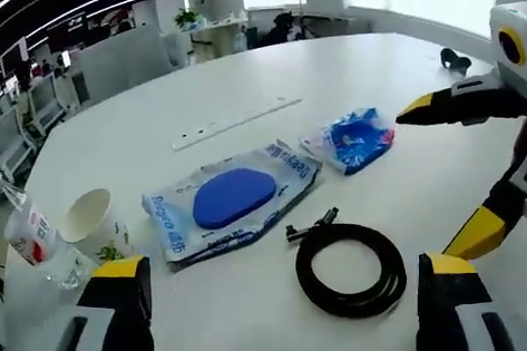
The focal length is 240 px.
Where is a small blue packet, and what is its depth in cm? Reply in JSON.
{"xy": [354, 137], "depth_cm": 35.6}
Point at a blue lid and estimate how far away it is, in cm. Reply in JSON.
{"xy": [232, 200], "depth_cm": 27.8}
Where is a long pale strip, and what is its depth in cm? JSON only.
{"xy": [237, 123], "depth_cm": 45.0}
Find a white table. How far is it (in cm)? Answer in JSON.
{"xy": [232, 75], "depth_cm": 70.5}
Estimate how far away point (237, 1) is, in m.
3.818
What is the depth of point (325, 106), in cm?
48.3
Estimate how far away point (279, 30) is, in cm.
234.4
